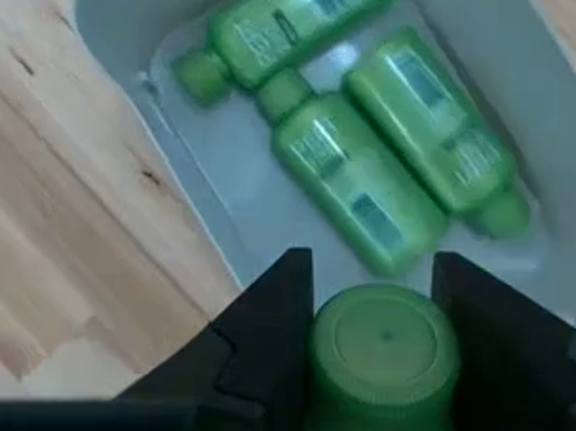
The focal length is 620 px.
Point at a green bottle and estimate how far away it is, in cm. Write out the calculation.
Location: (375, 395)
Endpoints: (310, 397), (451, 397)
Apparent size = 451 − 310 = 141 px
True size ≈ 1.9 cm
Distance = focal length × true size ÷ apparent size = 620 × 1.9 ÷ 141 = 8.4 cm
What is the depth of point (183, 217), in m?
0.28
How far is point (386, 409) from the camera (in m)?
0.08
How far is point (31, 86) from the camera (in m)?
0.28
